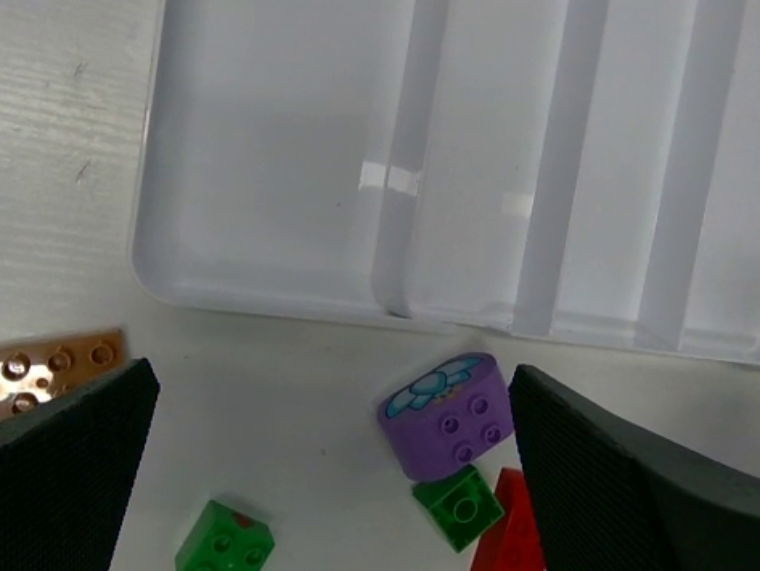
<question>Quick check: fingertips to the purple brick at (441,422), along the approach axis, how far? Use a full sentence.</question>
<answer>Along where the gripper points, the separation between its tips and the purple brick at (441,422) is 5.1 centimeters.</answer>
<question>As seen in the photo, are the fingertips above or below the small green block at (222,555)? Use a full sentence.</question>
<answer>In the photo, the fingertips are above the small green block at (222,555).</answer>
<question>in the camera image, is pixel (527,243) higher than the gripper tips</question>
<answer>Yes.</answer>
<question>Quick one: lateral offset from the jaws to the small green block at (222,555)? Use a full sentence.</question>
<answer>The left-right offset of the small green block at (222,555) with respect to the end effector is 5.1 centimeters to the left.</answer>
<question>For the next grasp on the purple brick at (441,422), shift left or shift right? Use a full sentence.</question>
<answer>Measured against the claw, the purple brick at (441,422) lies right.</answer>
